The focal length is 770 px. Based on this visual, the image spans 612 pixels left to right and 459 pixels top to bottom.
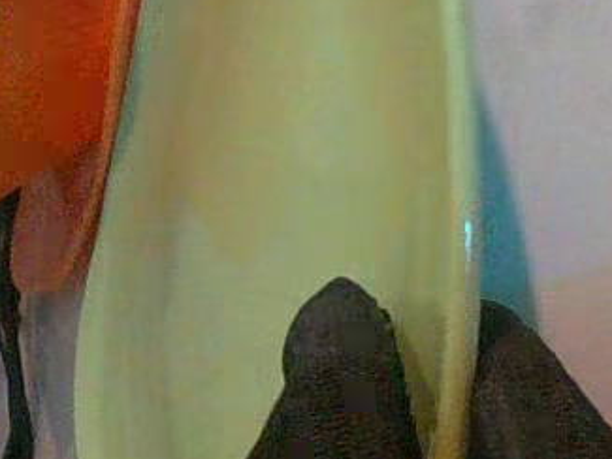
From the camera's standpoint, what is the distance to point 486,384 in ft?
0.228

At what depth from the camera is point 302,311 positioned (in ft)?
0.301

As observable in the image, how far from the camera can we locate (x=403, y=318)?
0.103 meters

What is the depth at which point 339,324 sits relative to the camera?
3.26 inches

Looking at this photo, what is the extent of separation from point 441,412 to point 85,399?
20.0 centimetres

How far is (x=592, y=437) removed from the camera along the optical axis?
0.064m

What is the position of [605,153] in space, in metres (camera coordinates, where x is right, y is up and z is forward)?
(0.042, 0.011, 0.105)

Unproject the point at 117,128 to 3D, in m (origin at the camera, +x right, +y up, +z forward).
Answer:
(-0.062, 0.033, 0.259)

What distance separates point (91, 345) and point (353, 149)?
0.158m

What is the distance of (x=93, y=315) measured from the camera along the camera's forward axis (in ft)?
0.836

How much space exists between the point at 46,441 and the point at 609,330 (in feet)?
1.126

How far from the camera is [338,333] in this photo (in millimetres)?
81

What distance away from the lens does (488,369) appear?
0.234ft

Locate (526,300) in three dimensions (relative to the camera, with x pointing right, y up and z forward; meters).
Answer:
(0.033, -0.011, 0.110)

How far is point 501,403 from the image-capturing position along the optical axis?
0.067 metres
